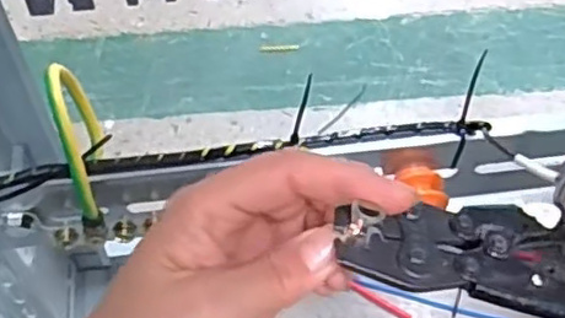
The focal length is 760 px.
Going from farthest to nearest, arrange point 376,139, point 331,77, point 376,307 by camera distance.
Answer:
point 331,77 → point 376,307 → point 376,139

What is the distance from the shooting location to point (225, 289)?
0.27 metres

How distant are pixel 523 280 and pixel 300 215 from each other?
9.0 cm

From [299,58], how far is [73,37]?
1.051 ft

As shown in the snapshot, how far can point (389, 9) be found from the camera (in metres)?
1.09

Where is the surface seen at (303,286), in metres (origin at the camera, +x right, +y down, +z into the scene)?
(0.008, 0.047, 0.280)

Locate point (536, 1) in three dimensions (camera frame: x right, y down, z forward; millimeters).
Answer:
(363, -225, 1088)

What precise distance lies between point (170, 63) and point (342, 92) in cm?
23.9

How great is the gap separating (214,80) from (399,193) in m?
0.78

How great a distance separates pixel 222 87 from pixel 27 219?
59.7cm

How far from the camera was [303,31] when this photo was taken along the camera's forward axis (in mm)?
1064

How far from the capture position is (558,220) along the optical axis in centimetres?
30.3

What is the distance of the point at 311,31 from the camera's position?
3.473ft

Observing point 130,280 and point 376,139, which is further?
point 376,139

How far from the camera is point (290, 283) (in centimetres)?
27.7

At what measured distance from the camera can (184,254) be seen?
275mm

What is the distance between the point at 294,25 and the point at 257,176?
0.83m

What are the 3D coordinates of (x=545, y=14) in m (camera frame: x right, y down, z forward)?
(0.374, -0.206, 1.079)

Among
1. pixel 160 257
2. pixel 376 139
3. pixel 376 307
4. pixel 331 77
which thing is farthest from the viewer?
pixel 331 77

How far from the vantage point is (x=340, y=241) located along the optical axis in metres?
0.28

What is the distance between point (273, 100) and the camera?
100.8 centimetres

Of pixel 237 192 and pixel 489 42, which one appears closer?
pixel 237 192

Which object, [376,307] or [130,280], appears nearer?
[130,280]
